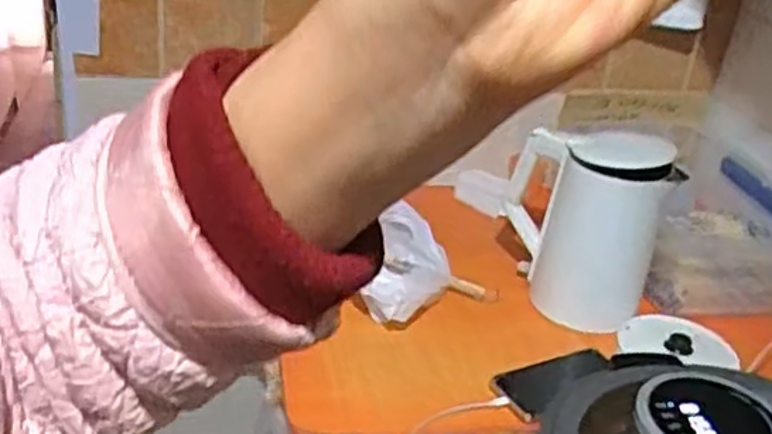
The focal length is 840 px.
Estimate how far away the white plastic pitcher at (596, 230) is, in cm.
113.1
